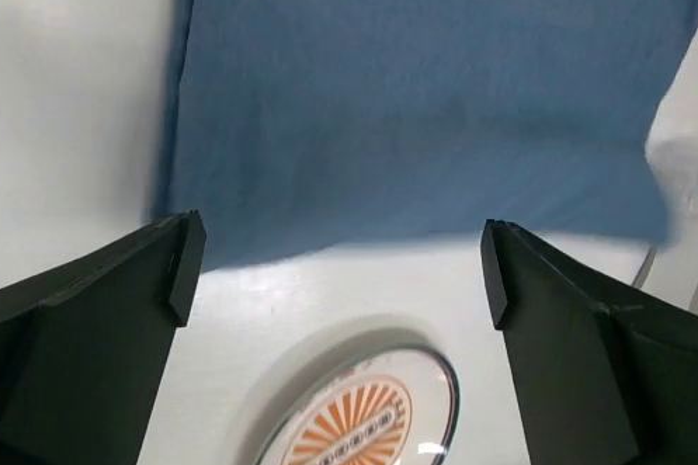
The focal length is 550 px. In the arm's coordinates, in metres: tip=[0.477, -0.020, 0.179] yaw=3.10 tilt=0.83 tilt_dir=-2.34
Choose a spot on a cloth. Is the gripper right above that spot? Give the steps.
Cloth: pixel (437, 21)
Spot straight below the gripper: (160, 124)
Offset right in the picture: about 0.173 m
Offset up in the picture: about 0.046 m
Picture right, in the arm's axes = (cos(yaw), sin(yaw)) = (cos(3.10), sin(3.10)) = (-0.999, 0.042)
Picture up, in the arm's axes = (-sin(yaw), cos(yaw)) = (-0.042, -0.999)
Move = offset right * picture right + offset up * picture up = 0.173 * (-0.999, 0.042) + 0.046 * (-0.042, -0.999) = (-0.175, -0.039) m
Target = tip + move = (0.477, -0.020) + (-0.175, -0.039) = (0.302, -0.059) m
Distance to move = sqrt((-0.175)^2 + (-0.039)^2) = 0.179 m
Lined up (within 0.02 m)? 0.179 >= 0.02, so no
